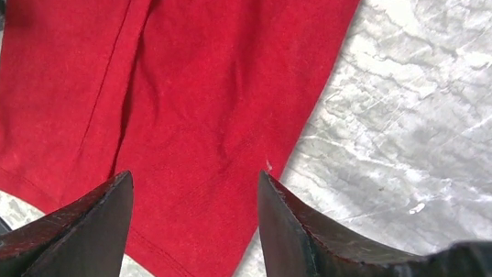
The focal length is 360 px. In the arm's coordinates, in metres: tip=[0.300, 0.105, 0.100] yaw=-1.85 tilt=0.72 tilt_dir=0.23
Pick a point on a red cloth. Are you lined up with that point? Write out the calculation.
Red cloth: at (171, 44)
Going straight down, the gripper lands at: (251, 135)
Error right in the picture ≈ -0.052 m
Error up in the picture ≈ 0.054 m
Picture right, in the arm's axes = (cos(yaw), sin(yaw)) = (cos(-1.85), sin(-1.85)) = (-0.276, -0.961)
Picture up, in the arm's axes = (-sin(yaw), cos(yaw)) = (0.961, -0.276)
Move = error right * picture right + error up * picture up = -0.052 * (-0.276, -0.961) + 0.054 * (0.961, -0.276) = (0.066, 0.035) m
New position = tip + move = (0.300, 0.105) + (0.066, 0.035) = (0.366, 0.140) m
Length of the move = sqrt(0.066^2 + 0.035^2) = 0.075 m
Lined up (within 0.02 m)? 0.075 >= 0.02, so no
